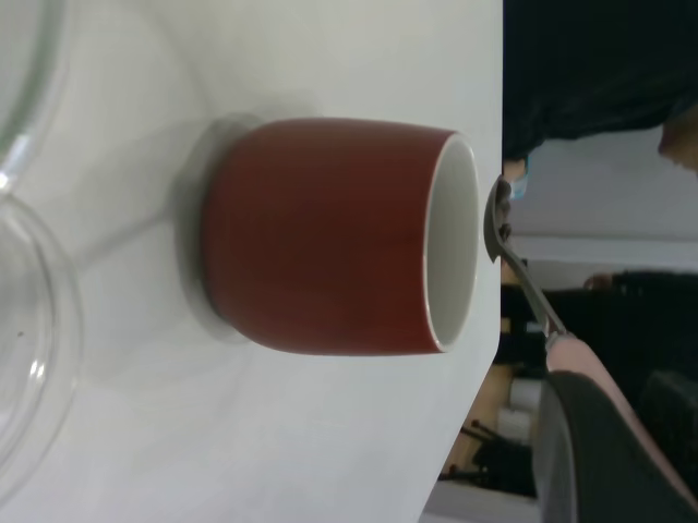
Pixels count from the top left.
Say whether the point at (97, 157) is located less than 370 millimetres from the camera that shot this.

yep

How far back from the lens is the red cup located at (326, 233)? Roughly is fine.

Around 217 millimetres.

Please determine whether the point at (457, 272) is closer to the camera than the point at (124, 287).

nope

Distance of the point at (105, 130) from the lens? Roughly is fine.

That's 205 millimetres.

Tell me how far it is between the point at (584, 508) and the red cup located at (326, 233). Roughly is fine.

approx 145 millimetres

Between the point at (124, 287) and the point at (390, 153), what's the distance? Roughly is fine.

Looks like 97 millimetres.

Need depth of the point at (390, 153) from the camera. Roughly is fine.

The depth is 222 millimetres.

